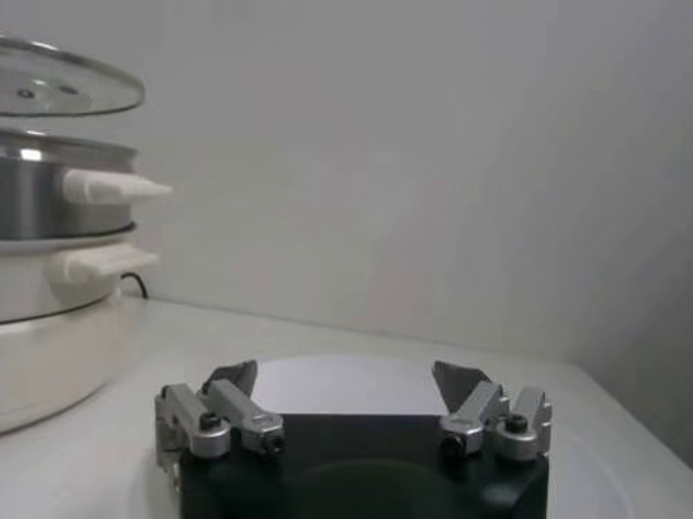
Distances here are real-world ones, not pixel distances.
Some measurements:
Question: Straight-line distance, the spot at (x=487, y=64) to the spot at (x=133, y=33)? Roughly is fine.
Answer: Around 20 in, point to point.

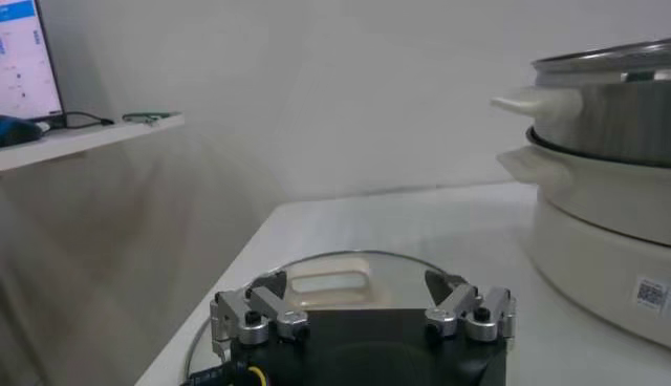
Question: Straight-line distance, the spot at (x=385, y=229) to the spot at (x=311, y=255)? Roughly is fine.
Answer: Around 5 in, point to point.

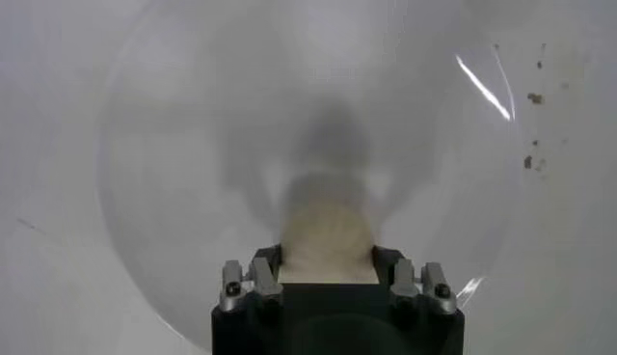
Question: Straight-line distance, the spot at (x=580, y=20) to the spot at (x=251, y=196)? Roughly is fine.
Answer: Around 13 in, point to point.

